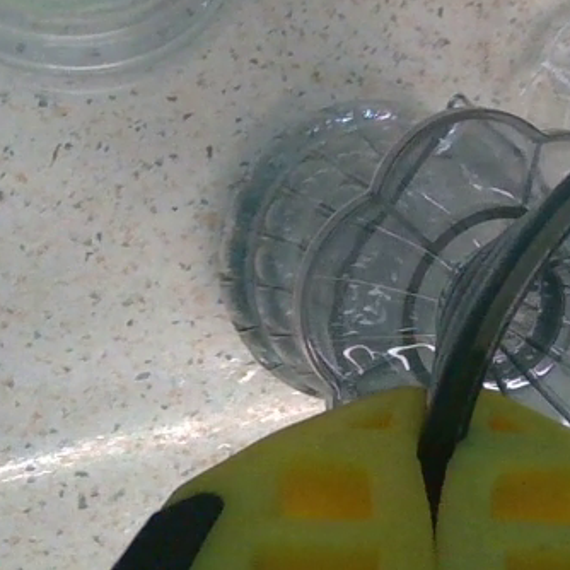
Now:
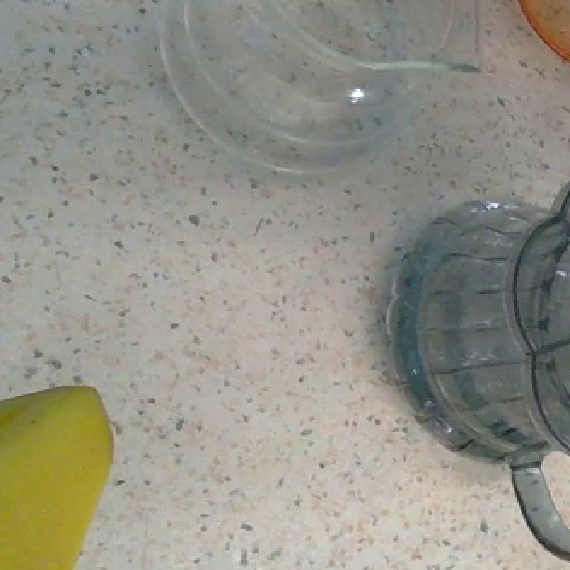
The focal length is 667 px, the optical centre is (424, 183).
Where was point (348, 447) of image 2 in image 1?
[195, 386]
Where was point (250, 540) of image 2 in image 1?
[87, 485]
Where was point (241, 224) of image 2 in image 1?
[31, 153]
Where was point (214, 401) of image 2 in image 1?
[24, 356]
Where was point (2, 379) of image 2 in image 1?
out of view
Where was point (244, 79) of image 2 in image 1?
out of view
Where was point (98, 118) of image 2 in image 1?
out of view
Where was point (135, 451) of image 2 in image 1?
out of view
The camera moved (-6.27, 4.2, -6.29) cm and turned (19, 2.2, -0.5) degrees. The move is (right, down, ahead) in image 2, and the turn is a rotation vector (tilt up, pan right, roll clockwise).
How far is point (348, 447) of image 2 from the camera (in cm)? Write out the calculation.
Match in image 1: (195, 386)
Lens distortion: small
With the camera's turn undone = (195, 386) rotated by (-19, -2.2, 0.5) degrees = (118, 670)
Disparity in x = 118 − 348 = -230 px
Pixels from centre = 118 − 424 = -306 px
Depth = (focal length × move right − pixels from centre × move ahead) / disparity = (667 × (-6.27) − (-306) × (-6.29)) / (-230) = (-4182.09 − 1924.74) / (-230) = -6106.83 / (-230) = 26.6 cm
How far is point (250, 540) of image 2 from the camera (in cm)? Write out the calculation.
Match in image 1: (87, 485)
Lens distortion: small
With the camera's turn undone = (87, 485) rotated by (-19, -2.2, 0.5) degrees = (-43, 822)
Disparity in x = -43 − 250 = -293 px
Pixels from centre = -43 − 424 = -467 px
Depth = (focal length × move right − pixels from centre × move ahead) / disparity = (667 × (-6.27) − (-467) × (-6.29)) / (-293) = (-4182.09 − 2937.43) / (-293) = -7119.52 / (-293) = 24.3 cm
